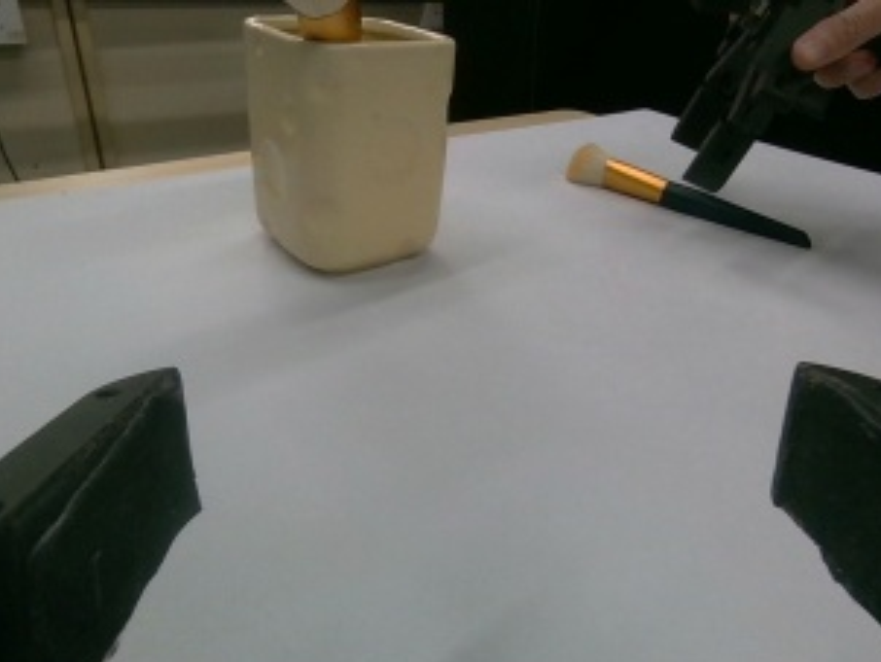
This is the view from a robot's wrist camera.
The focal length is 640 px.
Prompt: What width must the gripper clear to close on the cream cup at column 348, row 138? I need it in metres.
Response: 0.095 m

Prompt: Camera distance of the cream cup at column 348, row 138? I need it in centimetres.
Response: 27.9 cm

